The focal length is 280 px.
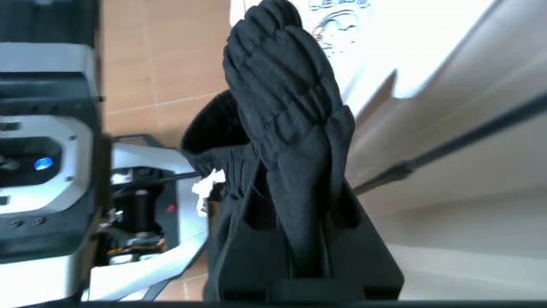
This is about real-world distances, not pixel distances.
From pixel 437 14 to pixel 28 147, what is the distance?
28.44 inches

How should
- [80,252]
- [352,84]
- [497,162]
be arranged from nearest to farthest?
[80,252] < [497,162] < [352,84]

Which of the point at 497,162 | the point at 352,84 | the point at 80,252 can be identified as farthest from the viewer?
the point at 352,84

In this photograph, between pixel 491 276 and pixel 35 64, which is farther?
pixel 491 276

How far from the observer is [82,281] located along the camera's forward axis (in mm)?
344

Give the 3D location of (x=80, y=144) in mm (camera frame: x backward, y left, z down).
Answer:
(-411, 288, -15)

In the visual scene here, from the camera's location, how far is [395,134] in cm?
91.5

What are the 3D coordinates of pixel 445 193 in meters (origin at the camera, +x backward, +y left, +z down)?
(-0.763, -0.488, 0.111)

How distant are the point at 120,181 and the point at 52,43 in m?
0.686

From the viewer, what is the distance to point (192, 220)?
0.994m

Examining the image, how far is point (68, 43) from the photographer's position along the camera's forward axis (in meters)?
0.435

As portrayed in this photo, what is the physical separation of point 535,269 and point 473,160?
245mm

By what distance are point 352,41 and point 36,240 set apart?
2.323 feet

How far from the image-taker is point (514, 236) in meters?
0.576

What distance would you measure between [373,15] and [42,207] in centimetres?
67.9

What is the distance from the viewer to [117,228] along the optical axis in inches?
38.11

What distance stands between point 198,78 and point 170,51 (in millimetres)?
231

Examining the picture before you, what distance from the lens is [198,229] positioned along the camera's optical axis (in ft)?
3.242

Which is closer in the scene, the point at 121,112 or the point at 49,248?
the point at 49,248

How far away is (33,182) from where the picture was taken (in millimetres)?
383

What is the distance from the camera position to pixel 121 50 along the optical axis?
1488 mm

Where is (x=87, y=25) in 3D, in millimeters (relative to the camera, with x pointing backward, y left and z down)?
(-450, 304, -213)

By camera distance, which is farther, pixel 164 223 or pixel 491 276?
pixel 164 223
